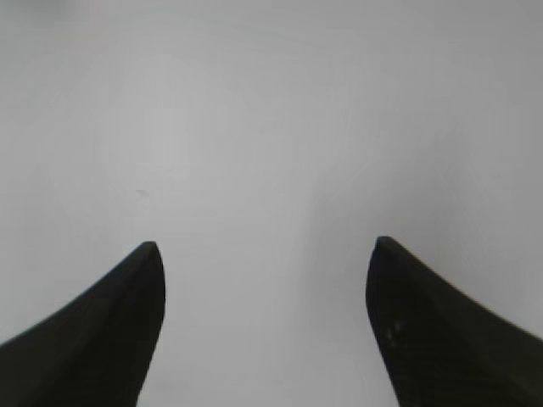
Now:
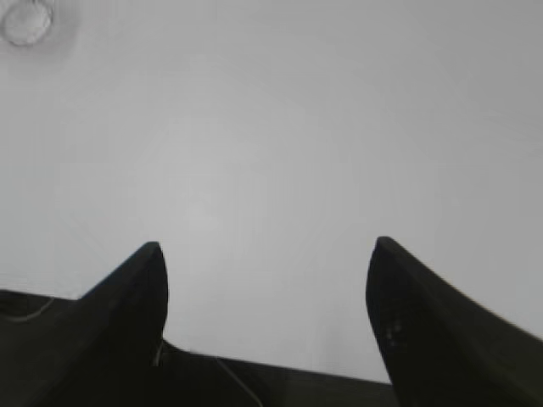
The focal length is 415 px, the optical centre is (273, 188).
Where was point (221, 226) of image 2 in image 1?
out of view
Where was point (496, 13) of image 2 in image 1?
[447, 220]
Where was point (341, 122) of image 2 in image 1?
[283, 334]
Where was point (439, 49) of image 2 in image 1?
hidden
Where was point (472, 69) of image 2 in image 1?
hidden
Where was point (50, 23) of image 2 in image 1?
out of view
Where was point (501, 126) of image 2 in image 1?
hidden
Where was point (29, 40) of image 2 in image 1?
out of view
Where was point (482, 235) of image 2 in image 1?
out of view
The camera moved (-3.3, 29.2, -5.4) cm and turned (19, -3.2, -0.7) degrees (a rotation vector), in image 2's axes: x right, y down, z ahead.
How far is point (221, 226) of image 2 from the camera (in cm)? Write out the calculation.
Same point in image 1: out of view, so can't triangulate
Estimated depth ≈ 33.7 cm
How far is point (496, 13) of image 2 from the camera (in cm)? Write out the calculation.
Same point in image 1: (447, 220)
Lens distortion: small
With the camera's turn undone = (447, 220) rotated by (-19, 3.2, 0.7) degrees = (491, 373)
Parallax in y = 373 − 13 = 360 px
Pixels from centre = 373 − 188 = 185 px
Depth = (focal length × move down − pixels from centre × move ahead) / parallax = (415 × 29.2 − 185 × (-5.4)) / 360 = (12118 − (-999)) / 360 = 13117 / 360 = 36.4 cm
